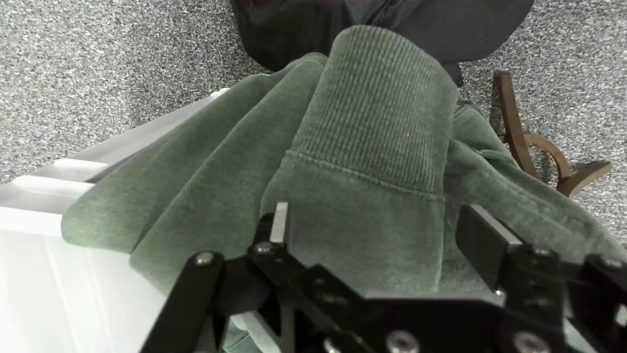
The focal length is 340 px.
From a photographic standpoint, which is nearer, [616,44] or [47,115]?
[616,44]

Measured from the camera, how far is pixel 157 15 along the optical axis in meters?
0.835

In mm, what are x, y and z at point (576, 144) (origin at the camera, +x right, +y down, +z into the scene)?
(681, -79, 852)

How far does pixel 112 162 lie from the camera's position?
0.264 metres

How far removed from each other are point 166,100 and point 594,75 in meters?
1.067

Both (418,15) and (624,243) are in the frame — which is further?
(624,243)

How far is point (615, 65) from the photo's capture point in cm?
77.5

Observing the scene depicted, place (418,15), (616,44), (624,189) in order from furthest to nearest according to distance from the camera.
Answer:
1. (624,189)
2. (616,44)
3. (418,15)

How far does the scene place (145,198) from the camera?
18.8 centimetres

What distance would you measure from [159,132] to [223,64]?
22.56 inches

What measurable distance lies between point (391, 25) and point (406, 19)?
31 mm

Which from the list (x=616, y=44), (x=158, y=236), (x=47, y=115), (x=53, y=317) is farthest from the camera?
(x=47, y=115)

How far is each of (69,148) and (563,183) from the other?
1.338 metres

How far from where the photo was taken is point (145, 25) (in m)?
0.847

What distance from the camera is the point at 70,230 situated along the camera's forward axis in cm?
18.1

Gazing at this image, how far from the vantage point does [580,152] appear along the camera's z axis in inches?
33.76

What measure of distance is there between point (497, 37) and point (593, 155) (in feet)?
1.541

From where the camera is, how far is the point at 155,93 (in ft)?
2.996

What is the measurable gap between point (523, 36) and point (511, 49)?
0.118ft

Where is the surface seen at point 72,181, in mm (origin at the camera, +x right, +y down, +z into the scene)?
(-160, 3, 228)

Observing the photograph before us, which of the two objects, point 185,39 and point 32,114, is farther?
point 32,114

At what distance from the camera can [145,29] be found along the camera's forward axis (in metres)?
0.850

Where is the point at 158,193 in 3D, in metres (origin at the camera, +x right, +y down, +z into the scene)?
(-0.085, 0.010, 0.190)
